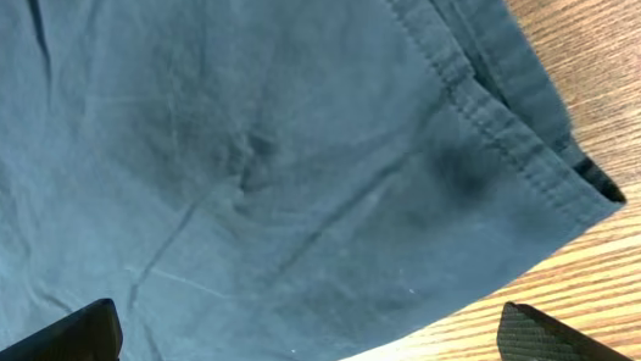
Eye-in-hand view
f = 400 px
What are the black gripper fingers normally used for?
Grasping and holding objects.
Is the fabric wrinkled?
Yes, it has creases.
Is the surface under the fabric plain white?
No, it's brown with a wood grain.
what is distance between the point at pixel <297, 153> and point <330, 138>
1.6 cm
